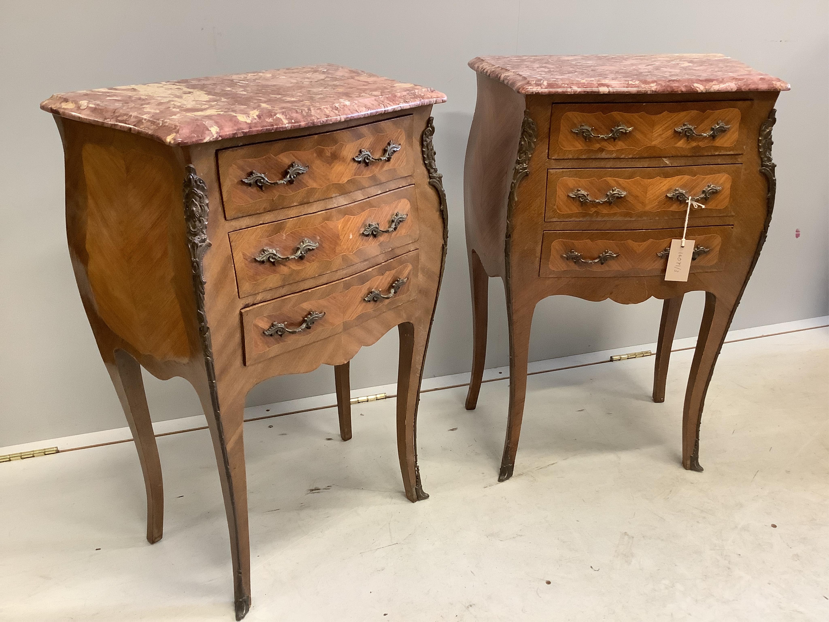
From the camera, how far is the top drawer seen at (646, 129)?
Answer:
around 1.95 m
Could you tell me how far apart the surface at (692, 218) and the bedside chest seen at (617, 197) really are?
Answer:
around 0.15 m
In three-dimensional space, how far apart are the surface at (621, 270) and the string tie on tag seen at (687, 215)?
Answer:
around 0.16 m
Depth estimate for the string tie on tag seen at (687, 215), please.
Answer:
around 2.01 m
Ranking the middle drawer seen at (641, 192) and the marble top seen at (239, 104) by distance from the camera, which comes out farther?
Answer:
the middle drawer
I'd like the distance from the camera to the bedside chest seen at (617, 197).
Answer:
around 1.99 m
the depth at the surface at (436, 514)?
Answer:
around 2.14 m
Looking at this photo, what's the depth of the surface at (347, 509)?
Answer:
around 2.16 m
